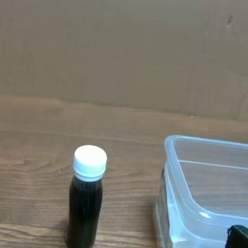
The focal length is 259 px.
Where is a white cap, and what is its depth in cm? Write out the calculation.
Position in the image: (89, 162)
Endpoints: (87, 182), (91, 146)
Apparent size = √((91 - 87)² + (182 - 146)²) = 36 px
Physical size ≈ 3.3 cm
Depth = focal length × physical size / apparent size = 259 × 3.3 / 36 = 23.7 cm
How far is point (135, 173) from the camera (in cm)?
40.2
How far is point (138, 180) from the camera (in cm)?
38.8
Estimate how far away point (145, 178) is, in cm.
39.4
